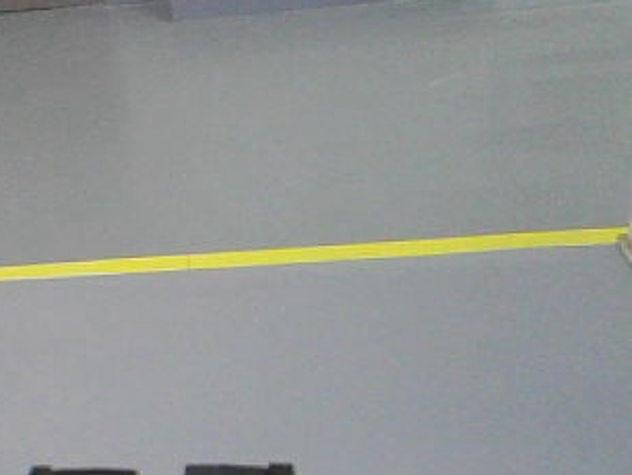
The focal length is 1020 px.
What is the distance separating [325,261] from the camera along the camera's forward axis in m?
1.887

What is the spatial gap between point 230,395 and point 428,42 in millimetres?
1542

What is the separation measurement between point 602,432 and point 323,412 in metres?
0.376

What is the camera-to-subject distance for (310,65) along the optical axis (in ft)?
8.963

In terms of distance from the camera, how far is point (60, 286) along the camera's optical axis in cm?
185.0

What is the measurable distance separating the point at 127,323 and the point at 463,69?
4.135 ft

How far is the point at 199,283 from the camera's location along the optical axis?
6.006 feet

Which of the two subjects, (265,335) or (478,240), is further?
(478,240)

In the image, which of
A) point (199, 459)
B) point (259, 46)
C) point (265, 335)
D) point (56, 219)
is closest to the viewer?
point (199, 459)

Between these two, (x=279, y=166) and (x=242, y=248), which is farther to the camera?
(x=279, y=166)

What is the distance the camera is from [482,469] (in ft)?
4.602

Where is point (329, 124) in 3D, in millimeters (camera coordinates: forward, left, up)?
(2406, -29, 259)

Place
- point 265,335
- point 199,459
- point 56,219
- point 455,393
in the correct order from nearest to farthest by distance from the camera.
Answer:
point 199,459 → point 455,393 → point 265,335 → point 56,219

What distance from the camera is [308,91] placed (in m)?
2.577

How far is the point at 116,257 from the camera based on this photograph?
76.24 inches

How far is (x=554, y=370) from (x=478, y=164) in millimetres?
701

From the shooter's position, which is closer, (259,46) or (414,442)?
(414,442)

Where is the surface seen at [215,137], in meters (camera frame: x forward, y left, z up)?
(2.386, 0.232, 0.234)

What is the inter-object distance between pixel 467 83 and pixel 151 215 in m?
0.907

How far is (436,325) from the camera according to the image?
1692 millimetres

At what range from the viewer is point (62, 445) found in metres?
1.462

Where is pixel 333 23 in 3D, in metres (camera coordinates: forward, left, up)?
(2.998, -0.045, 0.610)

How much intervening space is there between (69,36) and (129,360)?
1.716 meters
